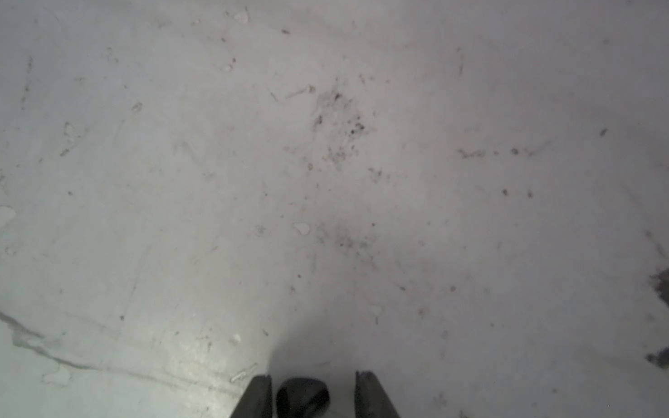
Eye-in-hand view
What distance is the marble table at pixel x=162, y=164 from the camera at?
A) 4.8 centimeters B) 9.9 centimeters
B) 9.9 centimeters
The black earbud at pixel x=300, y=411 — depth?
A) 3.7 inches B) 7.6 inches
A) 3.7 inches
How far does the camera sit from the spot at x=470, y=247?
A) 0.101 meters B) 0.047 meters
A) 0.101 meters
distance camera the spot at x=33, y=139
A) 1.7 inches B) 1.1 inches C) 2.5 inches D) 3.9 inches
D) 3.9 inches
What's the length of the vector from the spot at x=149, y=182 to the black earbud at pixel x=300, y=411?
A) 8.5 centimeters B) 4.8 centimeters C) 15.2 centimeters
A) 8.5 centimeters
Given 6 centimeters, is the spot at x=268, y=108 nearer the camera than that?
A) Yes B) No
B) No
